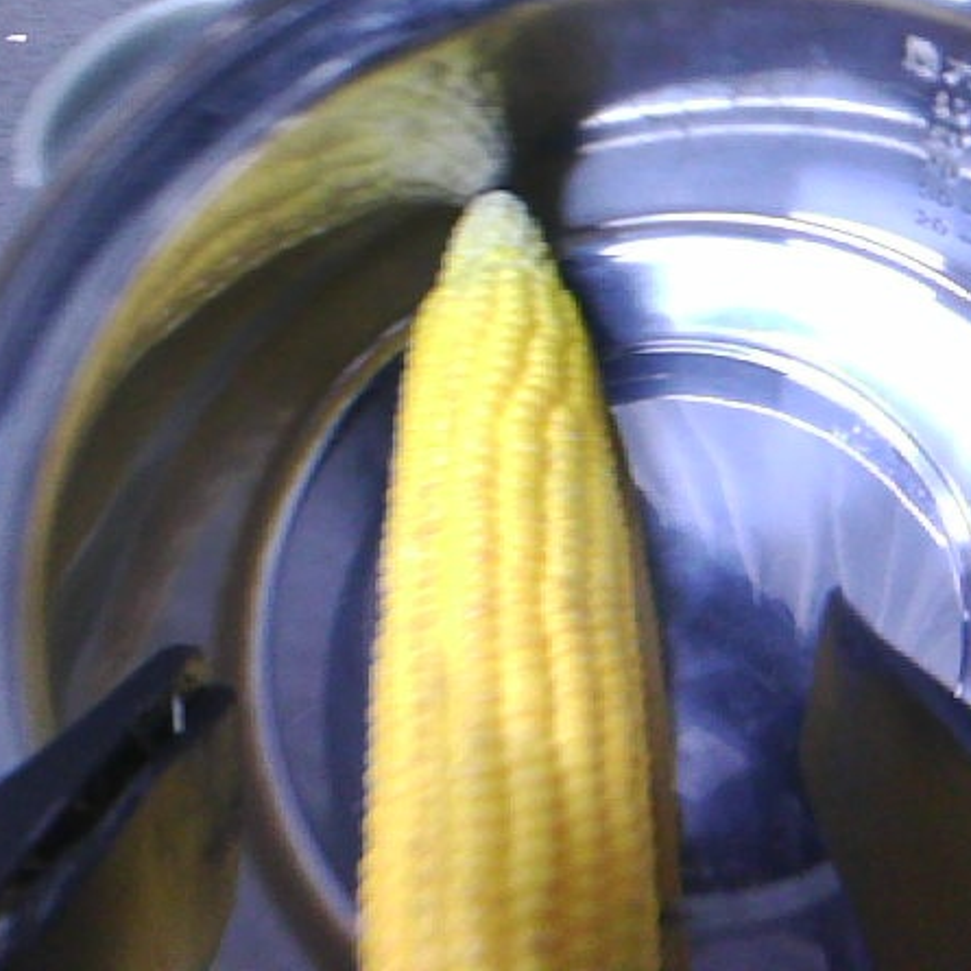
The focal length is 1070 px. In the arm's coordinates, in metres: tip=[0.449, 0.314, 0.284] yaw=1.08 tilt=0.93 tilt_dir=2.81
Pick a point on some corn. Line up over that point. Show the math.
Corn: pixel (513, 668)
Where the gripper would land: (610, 837)
Offset right in the image ≈ -0.015 m
Offset up in the image ≈ 0.027 m
Image right, in the arm's axes = (cos(yaw), sin(yaw)) = (cos(1.08), sin(1.08)) = (0.471, 0.882)
Image up, in the arm's axes = (-sin(yaw), cos(yaw)) = (-0.882, 0.471)
Move = offset right × image right + offset up × image up = -0.015 × (0.471, 0.882) + 0.027 × (-0.882, 0.471) = (-0.031, -0.001) m
Target = tip + move = (0.449, 0.314) + (-0.031, -0.001) = (0.418, 0.313) m
Length of the move = √((-0.031)² + (-0.001)²) = 0.031 m
Lined up before the move (within 0.02 m)? 0.031 ≥ 0.02, so no
